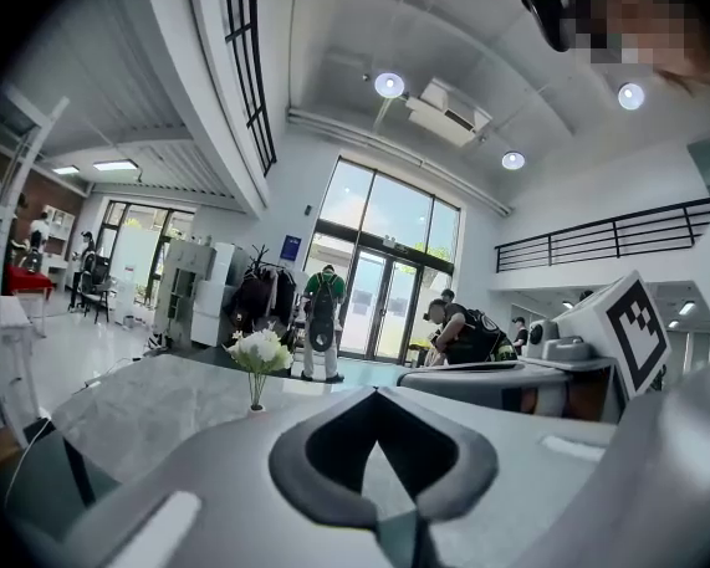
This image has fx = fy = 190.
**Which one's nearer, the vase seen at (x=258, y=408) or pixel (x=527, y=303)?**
vase seen at (x=258, y=408)

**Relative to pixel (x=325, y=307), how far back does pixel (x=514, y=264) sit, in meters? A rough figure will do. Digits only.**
1.5

